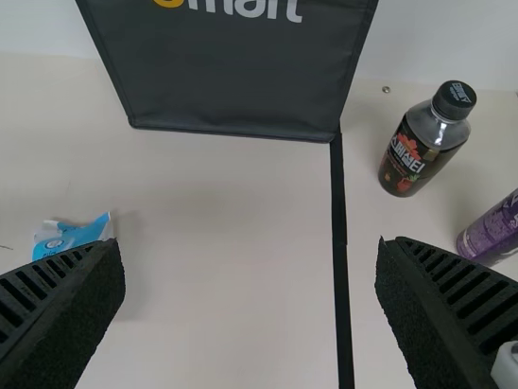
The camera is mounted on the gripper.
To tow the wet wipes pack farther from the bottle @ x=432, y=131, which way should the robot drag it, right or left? Left.
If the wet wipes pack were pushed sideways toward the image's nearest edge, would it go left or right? Left.
